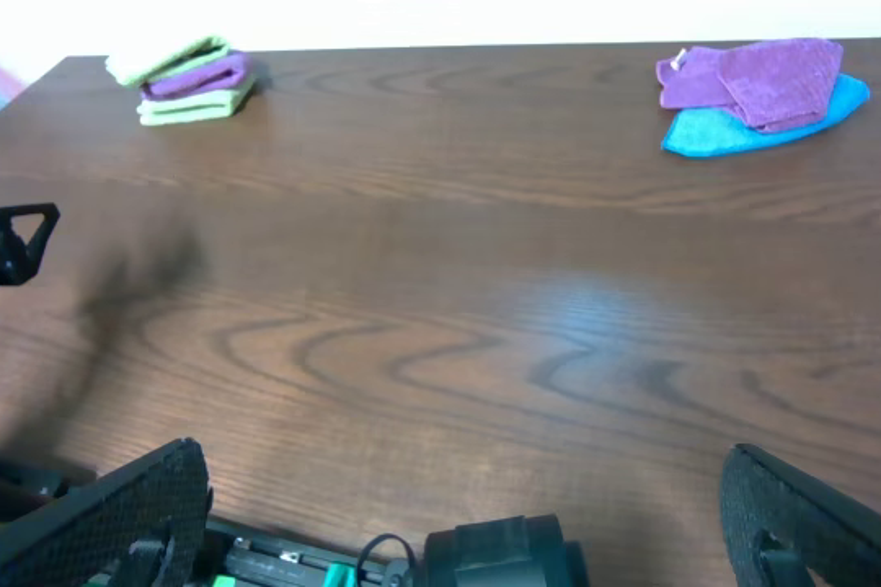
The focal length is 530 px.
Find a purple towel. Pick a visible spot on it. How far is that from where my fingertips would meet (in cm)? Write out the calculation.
Where the fingertips would meet: pixel (455, 485), depth ≈ 9.5 cm
Purple towel: pixel (221, 74), depth ≈ 78.2 cm
Forward = object depth − fingertip depth = 78.2 − 9.5 = 68.7 cm
Right of the fingertips ≈ -35.0 cm
Down from the fingertips ≈ -35.8 cm
Straight-line distance = √(forward² + right² + down²) = √(68.7² + (-35.0)² + (-35.8)²) = 85.0 cm
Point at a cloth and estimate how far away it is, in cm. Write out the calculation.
Pixel: (212, 105)
Edge pixels: (141, 119), (247, 93)
Apparent size = √((247 − 141)² + (119 − 93)²) = 109 px
Real size ≈ 17.4 cm
Depth = focal length × real size / apparent size = 530 × 17.4 / 109 = 84.6 cm
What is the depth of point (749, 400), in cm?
42.6
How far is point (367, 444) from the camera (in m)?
0.454
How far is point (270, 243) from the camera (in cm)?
62.6
